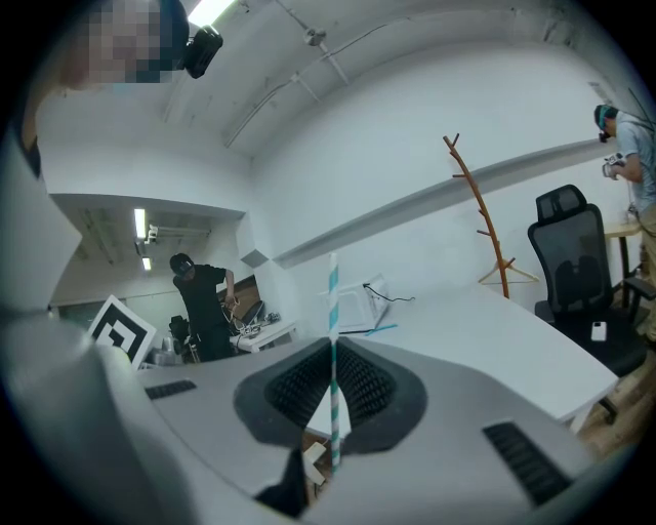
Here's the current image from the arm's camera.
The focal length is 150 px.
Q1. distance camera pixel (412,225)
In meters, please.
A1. 1.118

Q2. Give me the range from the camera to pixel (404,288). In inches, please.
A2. 45.8

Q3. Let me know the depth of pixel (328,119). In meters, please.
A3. 1.285

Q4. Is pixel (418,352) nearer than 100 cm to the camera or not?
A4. yes

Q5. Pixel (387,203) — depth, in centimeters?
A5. 107.7

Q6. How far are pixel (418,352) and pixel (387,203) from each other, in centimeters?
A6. 98.4

